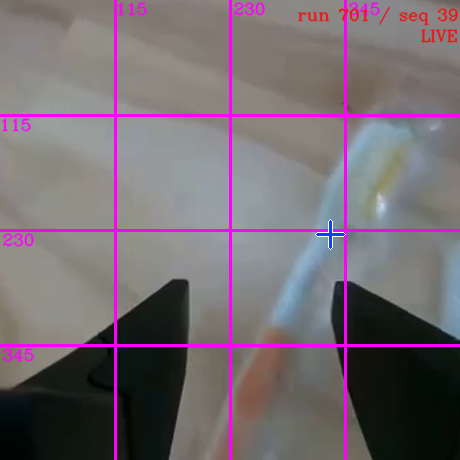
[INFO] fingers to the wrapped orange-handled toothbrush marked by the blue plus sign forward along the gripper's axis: 27 mm
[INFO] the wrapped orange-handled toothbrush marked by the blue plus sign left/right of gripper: right
